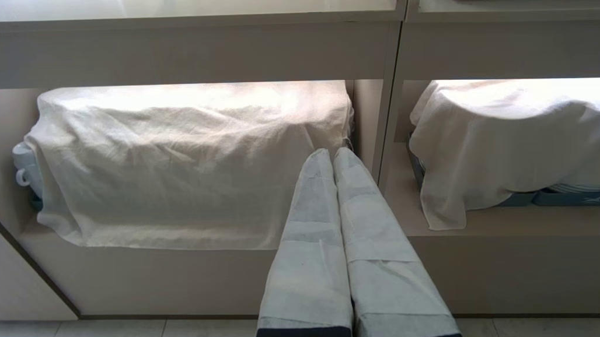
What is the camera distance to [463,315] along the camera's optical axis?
1106 mm

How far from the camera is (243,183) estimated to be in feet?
2.77

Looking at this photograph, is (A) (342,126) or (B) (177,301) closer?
(A) (342,126)

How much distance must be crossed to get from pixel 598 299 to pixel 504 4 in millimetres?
956

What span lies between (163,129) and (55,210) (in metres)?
0.33

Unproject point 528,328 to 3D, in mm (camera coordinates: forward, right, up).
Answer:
(1086, 673, -472)

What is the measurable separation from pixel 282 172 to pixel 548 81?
61.0 cm

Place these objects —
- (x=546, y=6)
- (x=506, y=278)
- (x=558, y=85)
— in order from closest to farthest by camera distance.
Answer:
(x=546, y=6)
(x=558, y=85)
(x=506, y=278)

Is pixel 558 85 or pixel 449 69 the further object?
pixel 558 85

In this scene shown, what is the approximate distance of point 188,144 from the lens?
2.760ft

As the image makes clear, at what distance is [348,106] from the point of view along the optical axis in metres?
0.85

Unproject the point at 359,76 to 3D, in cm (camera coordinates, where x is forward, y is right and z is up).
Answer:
(59.1, 9.2, 14.3)

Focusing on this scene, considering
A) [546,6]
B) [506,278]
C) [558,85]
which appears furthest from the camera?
[506,278]

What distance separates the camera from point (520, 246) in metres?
0.88

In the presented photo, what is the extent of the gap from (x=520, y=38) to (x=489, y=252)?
539 millimetres

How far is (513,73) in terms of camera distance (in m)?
0.58

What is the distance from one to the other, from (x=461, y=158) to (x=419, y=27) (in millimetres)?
380

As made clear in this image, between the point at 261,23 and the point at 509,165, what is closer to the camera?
the point at 261,23

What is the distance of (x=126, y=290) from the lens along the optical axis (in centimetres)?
102.2

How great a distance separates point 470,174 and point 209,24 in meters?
0.62

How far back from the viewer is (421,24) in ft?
1.75

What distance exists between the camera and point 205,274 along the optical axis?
96.4 centimetres

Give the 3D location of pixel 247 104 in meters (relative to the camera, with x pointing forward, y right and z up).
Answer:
(0.877, -0.120, 0.146)
